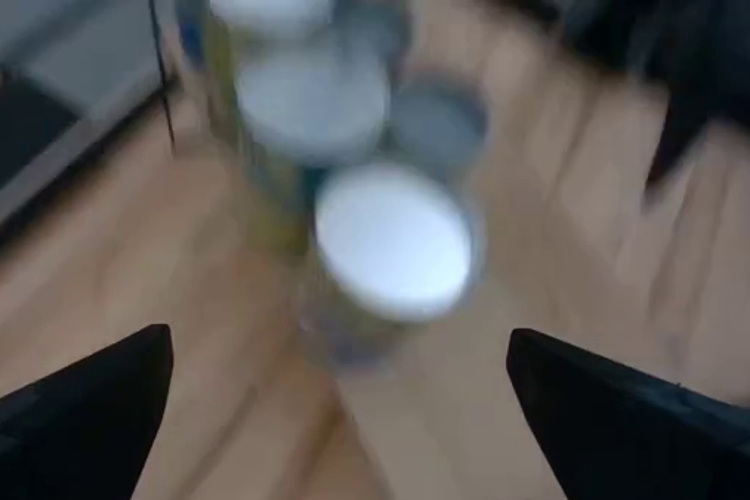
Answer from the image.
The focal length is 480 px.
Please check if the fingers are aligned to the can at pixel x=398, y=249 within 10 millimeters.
no
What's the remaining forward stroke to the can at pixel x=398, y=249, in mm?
approximately 73 millimeters
